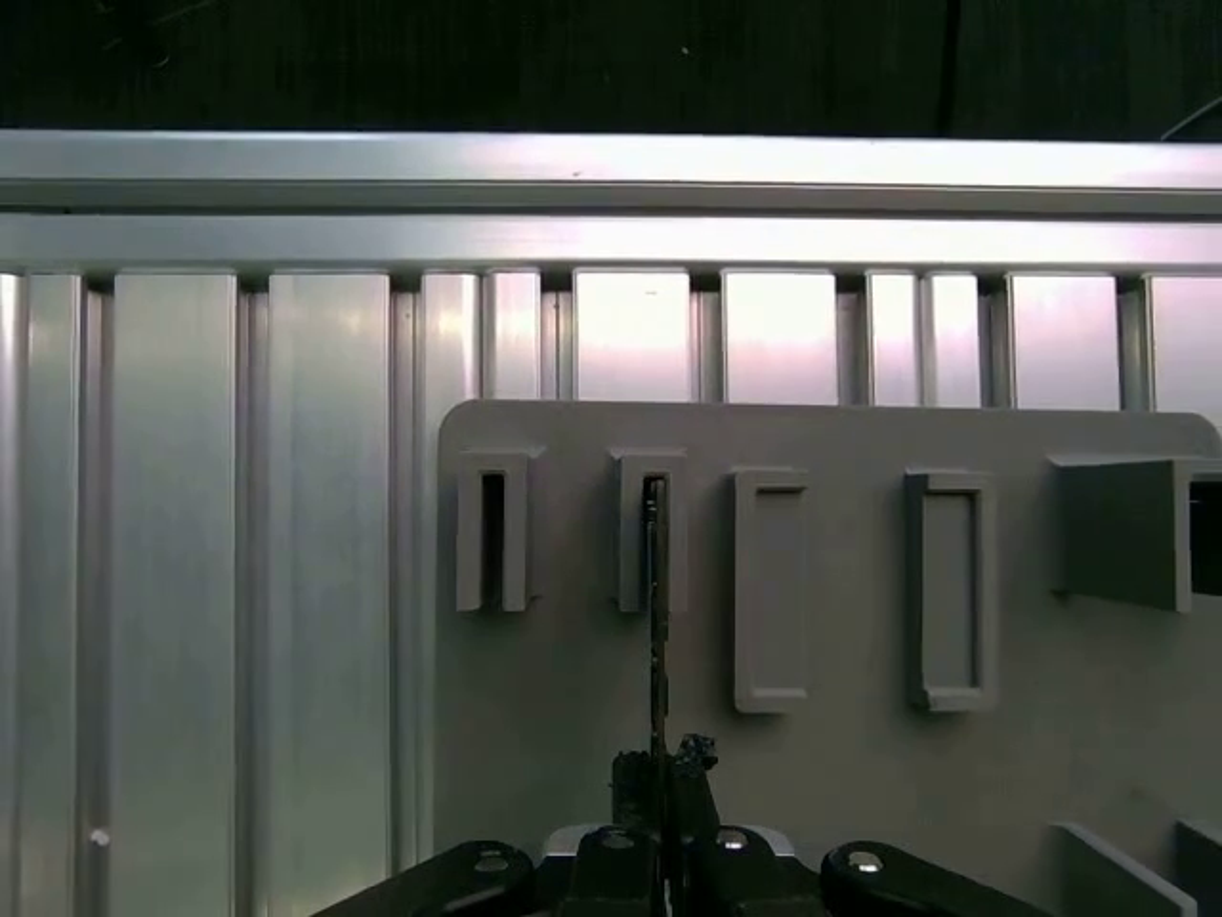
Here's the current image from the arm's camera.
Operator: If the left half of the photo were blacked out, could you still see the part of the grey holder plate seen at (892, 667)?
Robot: yes
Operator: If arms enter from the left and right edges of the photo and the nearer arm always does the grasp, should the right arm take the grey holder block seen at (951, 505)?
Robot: yes
